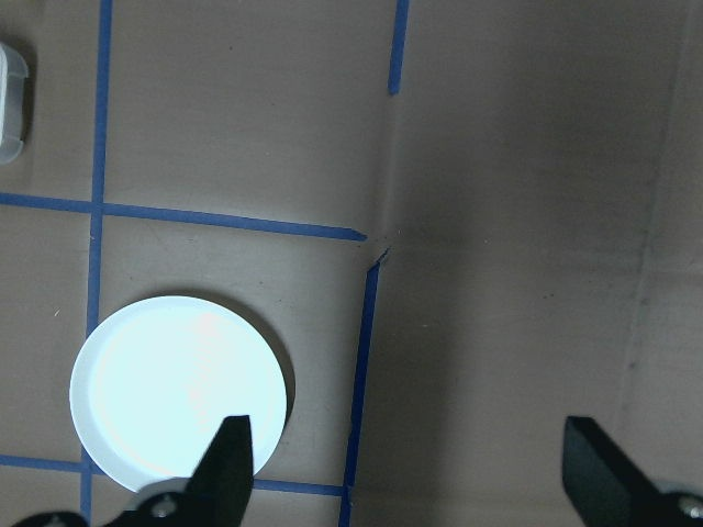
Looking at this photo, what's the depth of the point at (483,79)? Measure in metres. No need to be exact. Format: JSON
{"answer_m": 0.42}
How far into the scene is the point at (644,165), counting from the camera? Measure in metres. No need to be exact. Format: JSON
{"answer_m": 0.43}
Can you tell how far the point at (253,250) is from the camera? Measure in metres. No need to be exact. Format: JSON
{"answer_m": 0.44}
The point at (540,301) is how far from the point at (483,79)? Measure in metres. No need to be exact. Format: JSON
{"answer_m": 0.19}
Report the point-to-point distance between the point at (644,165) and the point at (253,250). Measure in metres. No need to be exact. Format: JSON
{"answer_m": 0.34}
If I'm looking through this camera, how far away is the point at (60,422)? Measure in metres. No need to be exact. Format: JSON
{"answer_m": 0.45}
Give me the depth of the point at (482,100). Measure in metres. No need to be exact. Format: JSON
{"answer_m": 0.42}
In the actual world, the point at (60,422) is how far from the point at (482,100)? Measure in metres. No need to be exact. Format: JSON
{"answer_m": 0.46}
